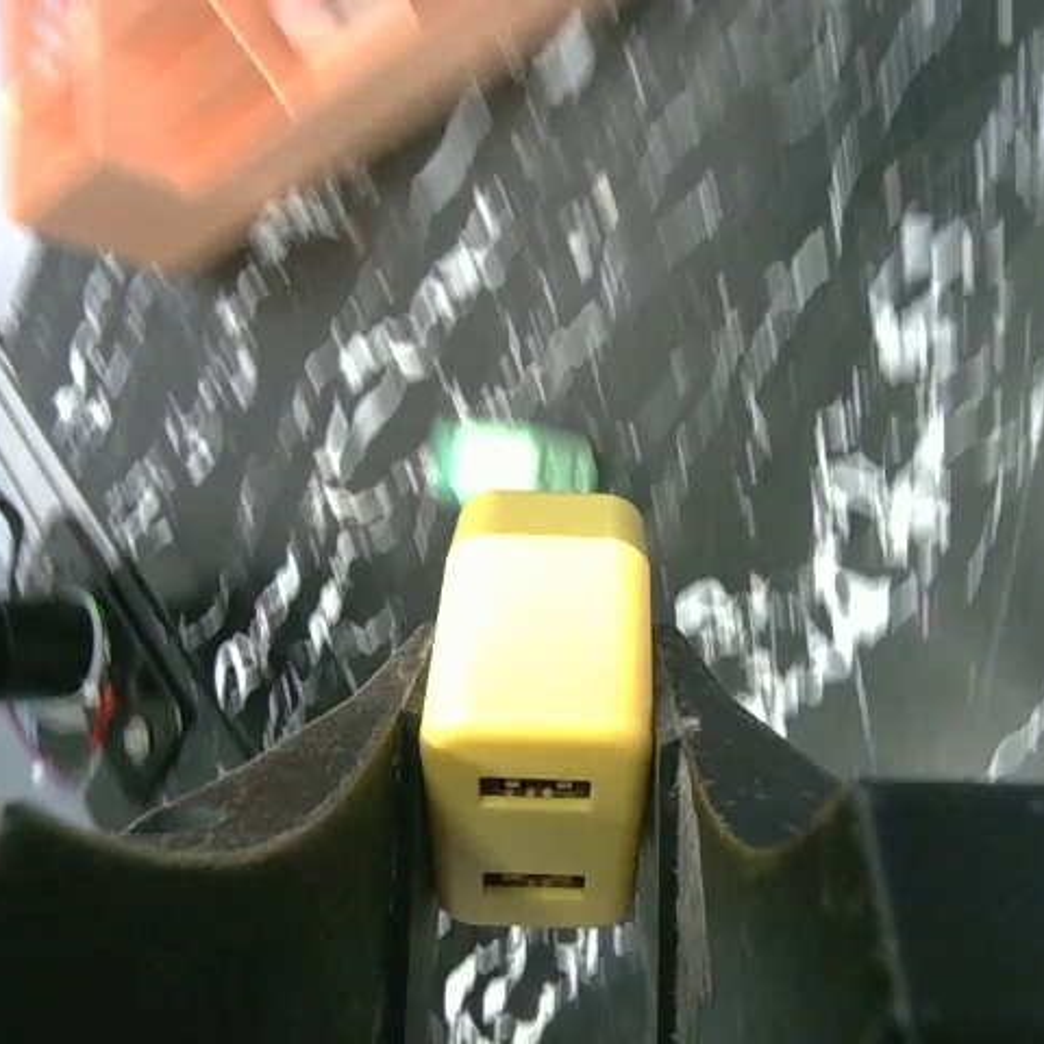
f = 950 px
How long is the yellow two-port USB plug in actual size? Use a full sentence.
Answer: The physical length of the yellow two-port USB plug comes to roughly 5.7 centimeters.
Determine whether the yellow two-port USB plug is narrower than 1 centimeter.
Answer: No
